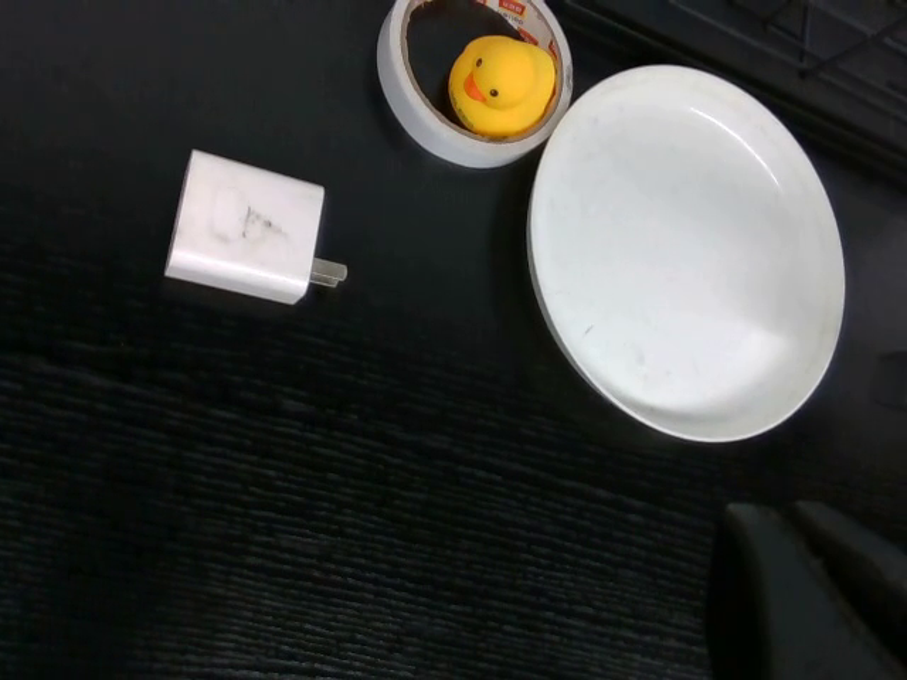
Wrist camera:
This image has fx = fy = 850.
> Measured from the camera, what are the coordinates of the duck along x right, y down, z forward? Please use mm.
(25, -126, 394)
